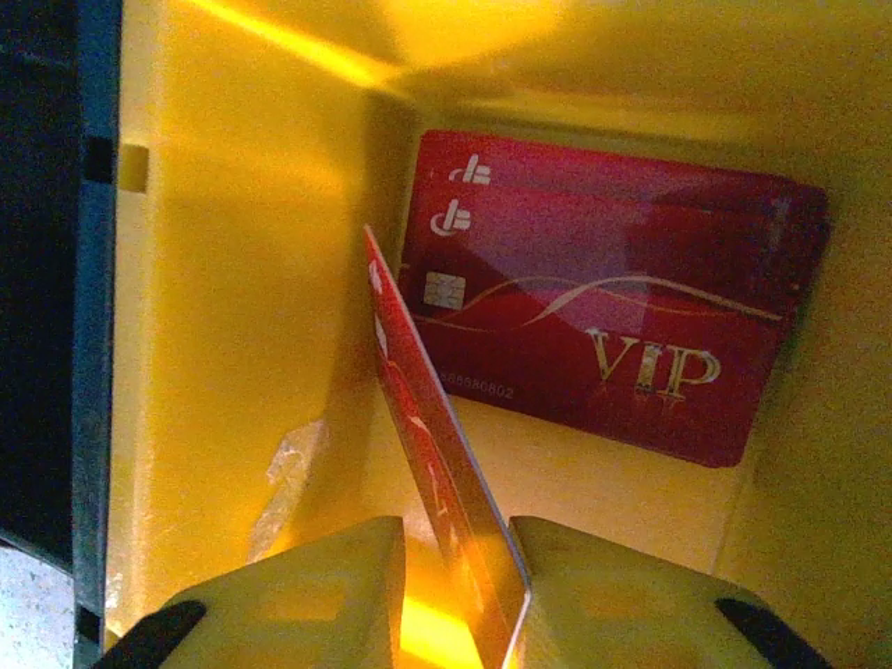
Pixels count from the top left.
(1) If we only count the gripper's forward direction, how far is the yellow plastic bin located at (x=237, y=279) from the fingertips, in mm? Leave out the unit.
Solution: 24
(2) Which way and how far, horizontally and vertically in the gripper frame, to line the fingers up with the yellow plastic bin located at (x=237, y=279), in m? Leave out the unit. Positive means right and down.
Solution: (-0.04, -0.04)
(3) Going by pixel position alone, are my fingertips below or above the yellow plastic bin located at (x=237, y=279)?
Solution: below
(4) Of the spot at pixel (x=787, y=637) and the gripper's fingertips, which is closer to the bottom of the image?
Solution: the spot at pixel (x=787, y=637)
